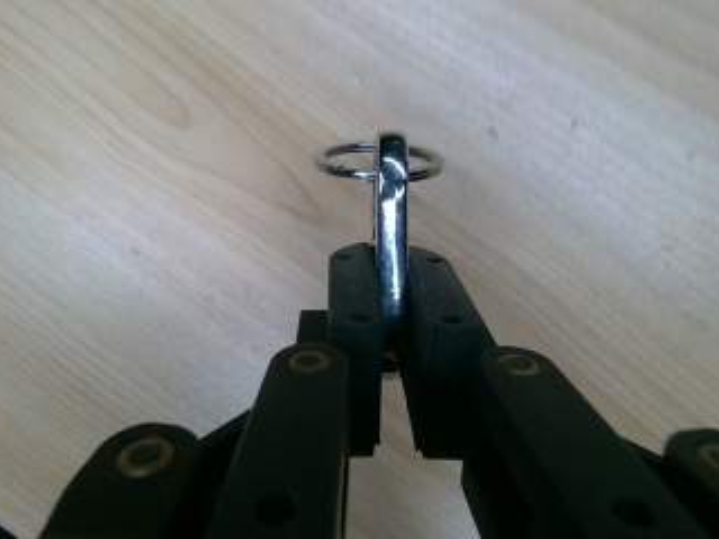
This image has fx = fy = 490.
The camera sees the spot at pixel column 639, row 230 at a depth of 13.8 centimeters.
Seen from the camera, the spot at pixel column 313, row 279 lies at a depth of 14.1 centimeters.
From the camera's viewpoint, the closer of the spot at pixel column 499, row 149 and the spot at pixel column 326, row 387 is the spot at pixel column 326, row 387.
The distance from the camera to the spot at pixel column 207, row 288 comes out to 14.2 centimeters.
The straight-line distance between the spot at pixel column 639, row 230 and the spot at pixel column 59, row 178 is 16.8 centimeters.
